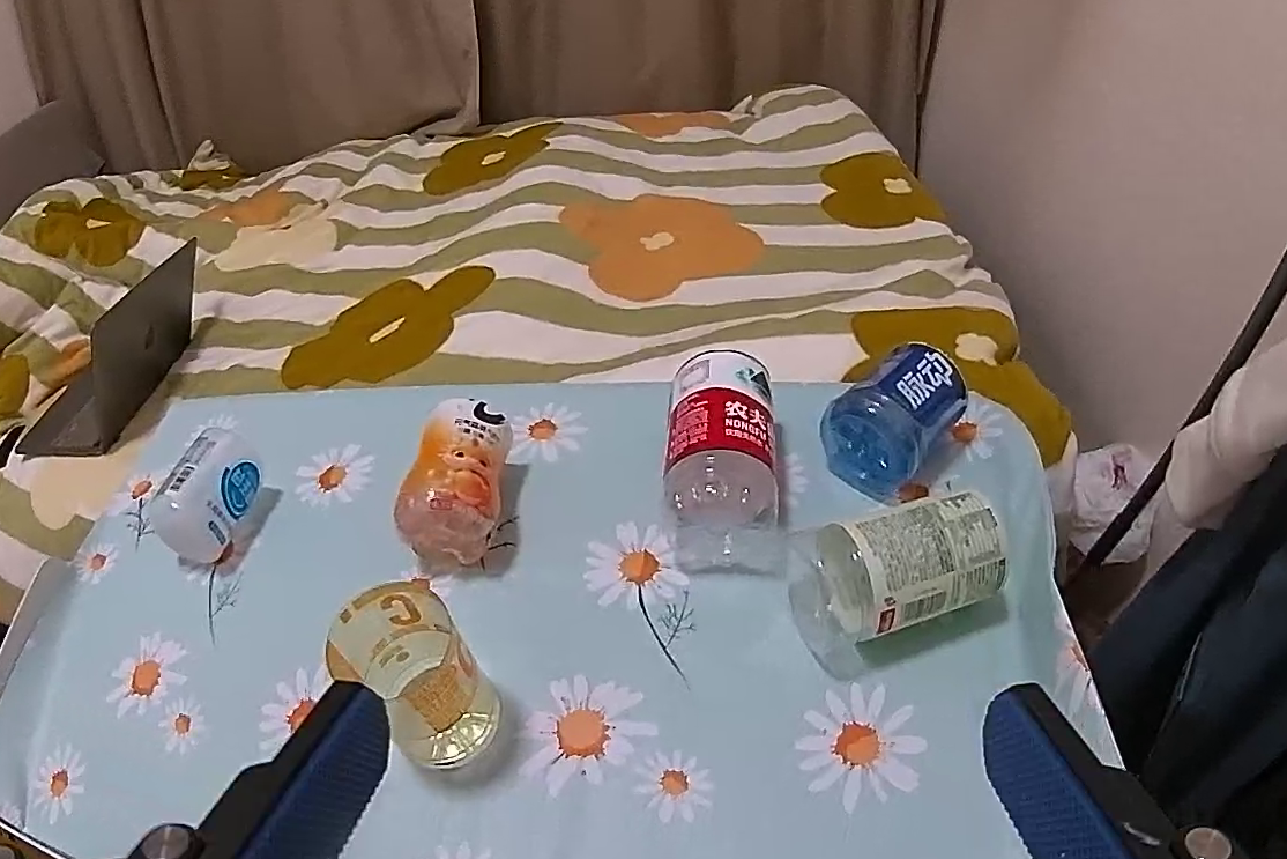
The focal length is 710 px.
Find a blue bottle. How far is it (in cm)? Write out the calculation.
Location: (880, 429)
Edges: (853, 386), (932, 448)
Size in the image = sqrt((932 - 853)^2 + (448 - 386)^2) = 100 px
Actual size ≈ 6.0 cm
Distance from the camera = focal length * actual size / size in the image = 710 * 6.0 / 100 = 42.6 cm
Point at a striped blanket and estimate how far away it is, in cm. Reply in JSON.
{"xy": [771, 226], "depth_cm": 100.7}
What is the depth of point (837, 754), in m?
0.323
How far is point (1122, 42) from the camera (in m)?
0.656
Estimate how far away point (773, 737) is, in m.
0.332
